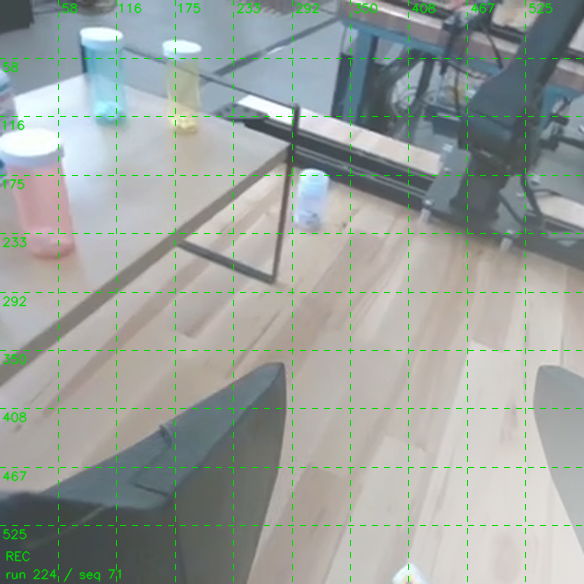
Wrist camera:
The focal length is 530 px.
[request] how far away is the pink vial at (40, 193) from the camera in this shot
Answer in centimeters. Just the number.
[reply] 25.5
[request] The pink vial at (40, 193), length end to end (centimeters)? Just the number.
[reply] 6.6
